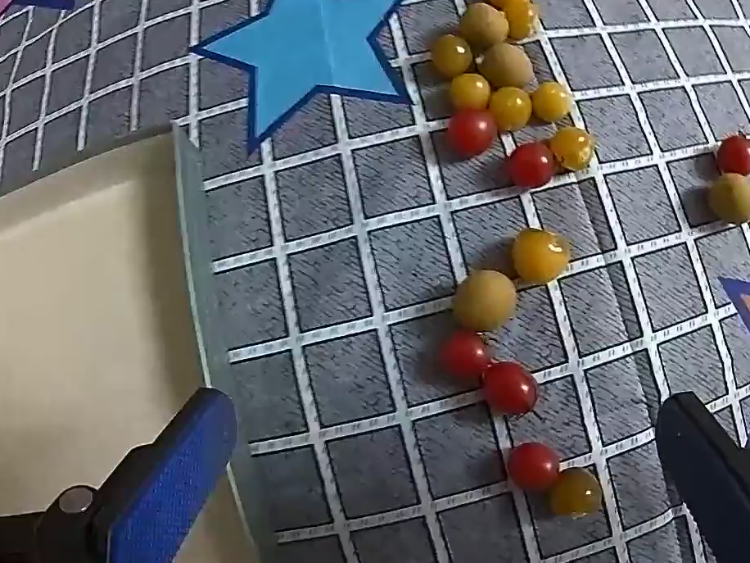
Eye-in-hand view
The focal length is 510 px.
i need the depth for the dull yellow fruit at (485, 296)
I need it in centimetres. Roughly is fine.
Around 20cm
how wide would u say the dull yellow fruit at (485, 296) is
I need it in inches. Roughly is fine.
Around 1in
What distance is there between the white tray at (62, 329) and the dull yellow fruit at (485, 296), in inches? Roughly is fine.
Around 9in
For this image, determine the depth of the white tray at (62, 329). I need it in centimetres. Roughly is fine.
Around 21cm
